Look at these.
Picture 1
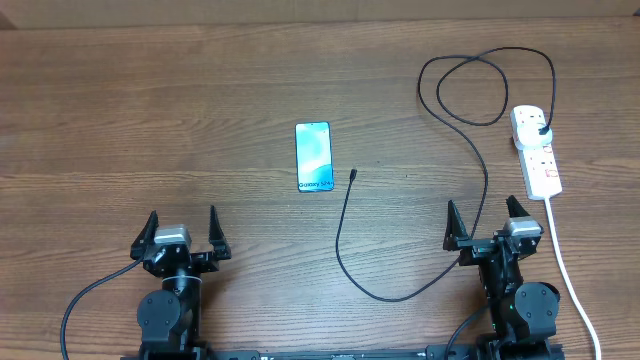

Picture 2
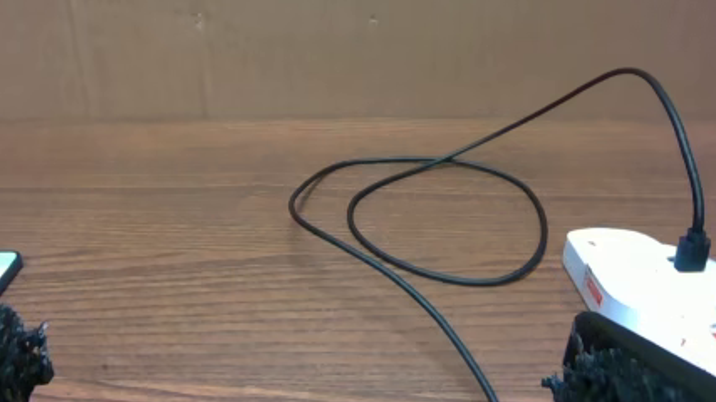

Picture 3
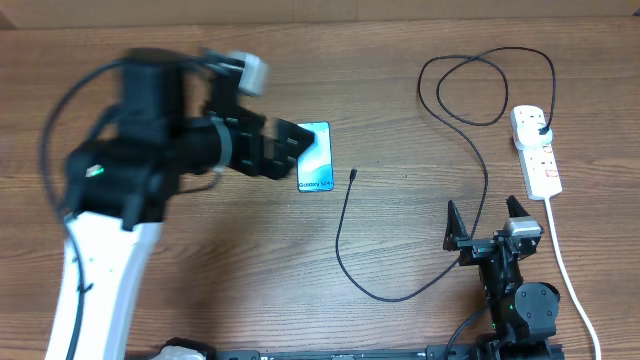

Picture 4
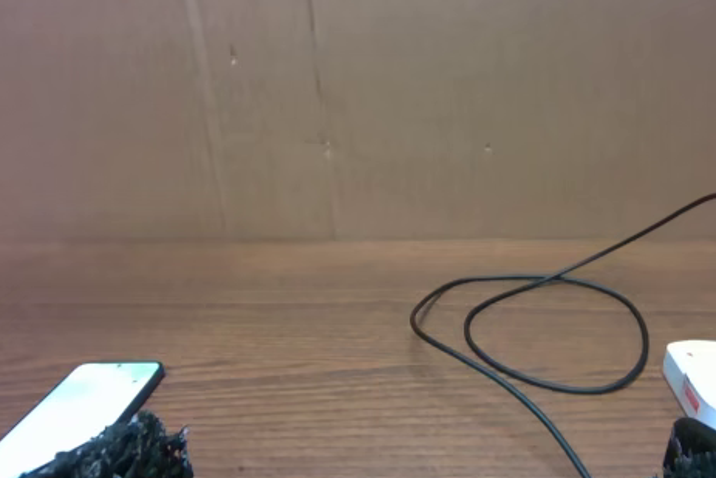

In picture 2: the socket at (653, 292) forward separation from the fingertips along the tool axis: 15.1 centimeters
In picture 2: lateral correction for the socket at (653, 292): right
